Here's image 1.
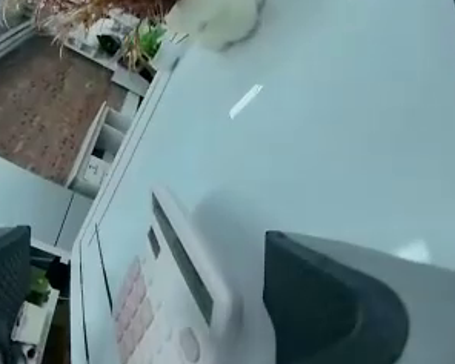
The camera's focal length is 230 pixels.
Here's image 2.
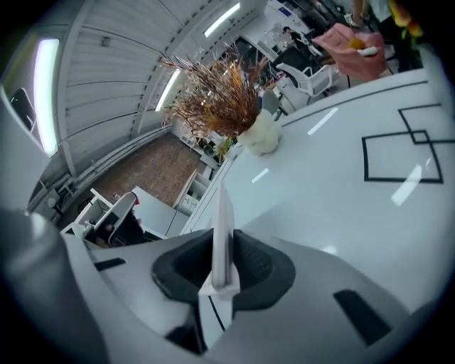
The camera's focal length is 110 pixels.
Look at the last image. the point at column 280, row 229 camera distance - 13.0 centimetres.
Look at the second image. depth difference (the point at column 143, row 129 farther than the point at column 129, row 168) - 69.4 centimetres.
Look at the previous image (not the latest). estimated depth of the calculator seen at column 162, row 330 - 12.6 centimetres.
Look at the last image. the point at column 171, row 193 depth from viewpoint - 254.7 centimetres.
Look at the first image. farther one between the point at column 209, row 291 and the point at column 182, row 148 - The point at column 182, row 148.
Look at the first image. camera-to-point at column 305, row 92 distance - 14.7 centimetres.
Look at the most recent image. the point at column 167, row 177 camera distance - 272.0 centimetres.
